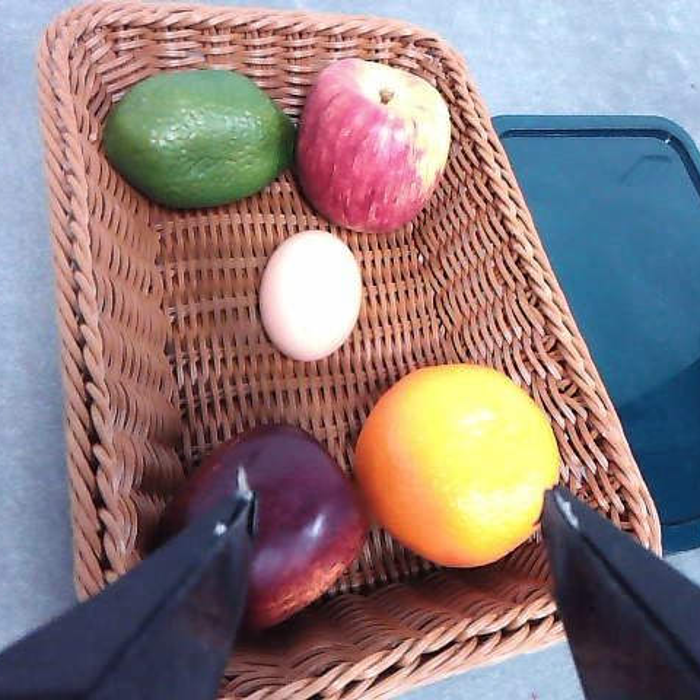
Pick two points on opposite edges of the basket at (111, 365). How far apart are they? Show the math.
True size: about 19.6 cm
Opposite edges: (57, 303), (548, 263)
Apparent size = sqrt((548 - 57)^2 + (303 - 263)^2) = 493 px
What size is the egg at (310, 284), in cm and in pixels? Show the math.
True size: about 5.6 cm
Opposite edges: (310, 231), (310, 360)
Apparent size = 360 - 231 = 129 px
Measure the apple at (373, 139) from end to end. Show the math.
True size: about 7.6 cm
Opposite edges: (344, 227), (397, 69)
Apparent size = sqrt((397 - 344)^2 + (227 - 69)^2) = 167 px
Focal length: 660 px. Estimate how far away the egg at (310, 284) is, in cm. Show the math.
Depth = focal length * true size / apparent size = 660 * 5.6 / 129 = 28.7 cm
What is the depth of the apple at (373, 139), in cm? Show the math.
Depth = focal length * true size / apparent size = 660 * 7.6 / 167 = 30.0 cm
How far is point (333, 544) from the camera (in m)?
0.213
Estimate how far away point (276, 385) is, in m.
0.290
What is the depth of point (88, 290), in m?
0.229
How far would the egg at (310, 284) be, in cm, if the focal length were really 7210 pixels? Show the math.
Depth = focal length * true size / apparent size = 7210 * 5.6 / 129 = 313.0 cm
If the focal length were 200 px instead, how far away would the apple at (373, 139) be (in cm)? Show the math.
Depth = focal length * true size / apparent size = 200 * 7.6 / 167 = 9.1 cm
